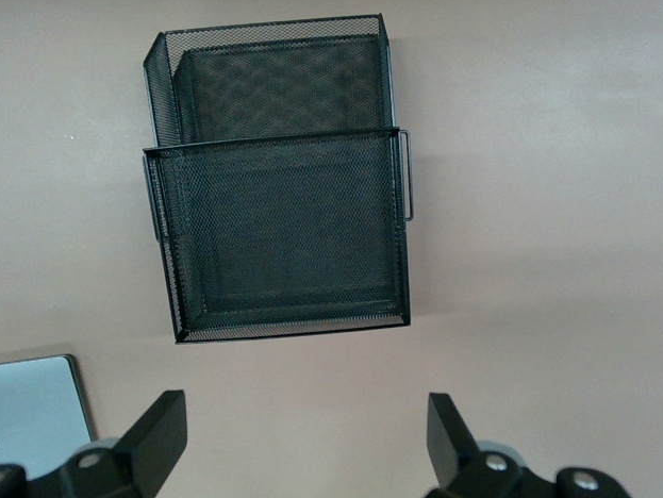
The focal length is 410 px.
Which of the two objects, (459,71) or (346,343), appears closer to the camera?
(459,71)

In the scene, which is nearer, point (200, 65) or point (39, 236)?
point (200, 65)

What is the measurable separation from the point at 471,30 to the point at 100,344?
665mm

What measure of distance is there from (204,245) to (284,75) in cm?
24.3

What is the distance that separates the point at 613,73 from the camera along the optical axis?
52.9 cm

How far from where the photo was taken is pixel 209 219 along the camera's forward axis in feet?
1.777

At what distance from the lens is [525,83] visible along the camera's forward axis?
53.2 cm

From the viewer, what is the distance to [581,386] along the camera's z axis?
0.601 m

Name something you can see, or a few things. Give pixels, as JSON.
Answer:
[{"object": "black two-tier wire-mesh basket", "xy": [271, 138]}]

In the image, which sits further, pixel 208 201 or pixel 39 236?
pixel 39 236

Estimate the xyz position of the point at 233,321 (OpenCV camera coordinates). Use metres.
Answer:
(-0.110, 0.082, 0.465)

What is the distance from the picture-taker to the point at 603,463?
2.042 ft

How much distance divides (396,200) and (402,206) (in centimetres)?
1.6

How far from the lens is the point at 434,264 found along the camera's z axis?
1.879 ft

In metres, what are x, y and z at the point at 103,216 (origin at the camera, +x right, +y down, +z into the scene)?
(-0.311, -0.044, 0.563)

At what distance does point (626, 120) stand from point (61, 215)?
772 millimetres

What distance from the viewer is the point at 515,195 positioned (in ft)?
1.825

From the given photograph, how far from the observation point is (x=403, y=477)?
0.630 m
